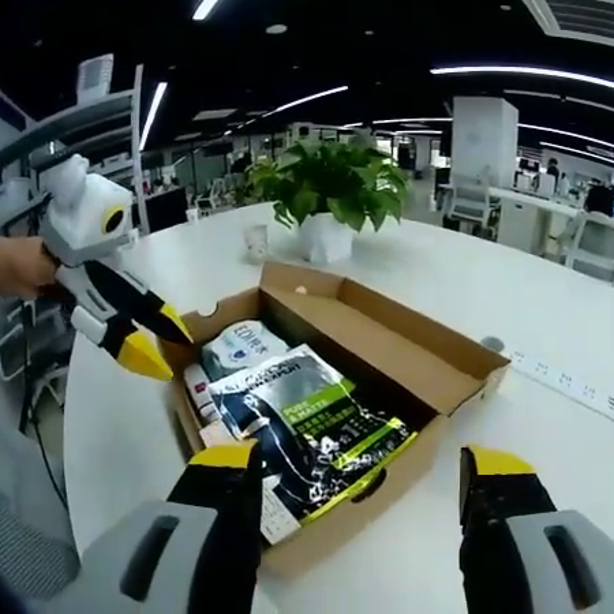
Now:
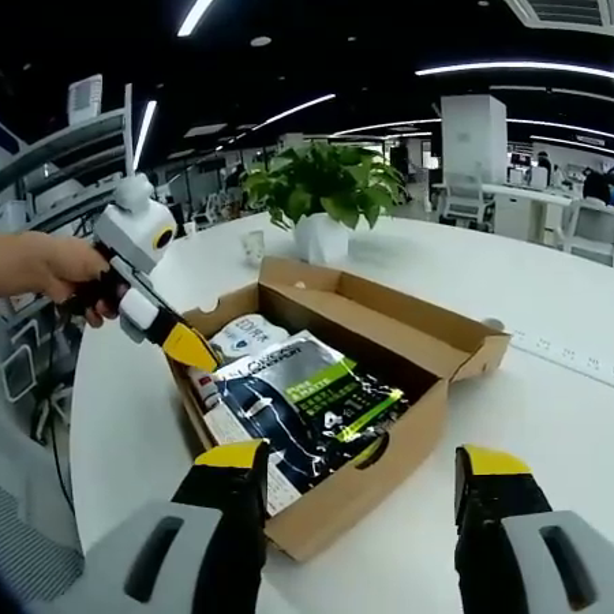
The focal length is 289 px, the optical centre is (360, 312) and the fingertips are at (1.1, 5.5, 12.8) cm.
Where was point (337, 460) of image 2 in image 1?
[333, 487]
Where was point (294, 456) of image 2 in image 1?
[290, 481]
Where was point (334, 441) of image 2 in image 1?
[331, 468]
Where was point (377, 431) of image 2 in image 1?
[373, 461]
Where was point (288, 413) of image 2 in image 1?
[286, 435]
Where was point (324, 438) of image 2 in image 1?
[320, 465]
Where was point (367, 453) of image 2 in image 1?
[363, 484]
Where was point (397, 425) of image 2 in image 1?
[394, 455]
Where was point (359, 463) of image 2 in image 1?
[355, 495]
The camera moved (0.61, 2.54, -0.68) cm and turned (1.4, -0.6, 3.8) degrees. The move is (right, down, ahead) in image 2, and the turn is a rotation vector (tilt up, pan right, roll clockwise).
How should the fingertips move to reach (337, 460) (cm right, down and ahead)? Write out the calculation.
Match in image 1: (333, 487)
Lens distortion: too large to triangulate
Depth by eye: about 16.9 cm
Right of the camera: about -1.5 cm
Down from the camera: about 9.6 cm
Offset = (right, down, depth) - fingertips = (-1.5, 9.6, 16.9) - (1.1, 5.5, 12.8) = (-2.6, 4.1, 4.1) cm
Would the fingertips close on that exact spot? no
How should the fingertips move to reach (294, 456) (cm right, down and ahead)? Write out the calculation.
Match in image 1: (290, 481)
Lens distortion: too large to triangulate
Depth by eye: about 17.0 cm
Right of the camera: about -4.4 cm
Down from the camera: about 9.5 cm
Offset = (right, down, depth) - fingertips = (-4.4, 9.5, 17.0) - (1.1, 5.5, 12.8) = (-5.5, 4.0, 4.2) cm
Would the fingertips close on that exact spot? no
